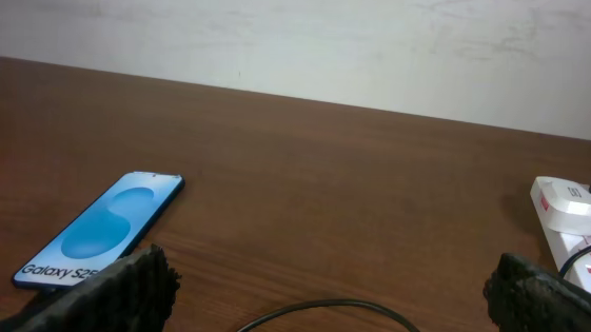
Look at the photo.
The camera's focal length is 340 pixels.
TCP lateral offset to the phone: left: 21.9 centimetres
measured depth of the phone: 32.8 centimetres
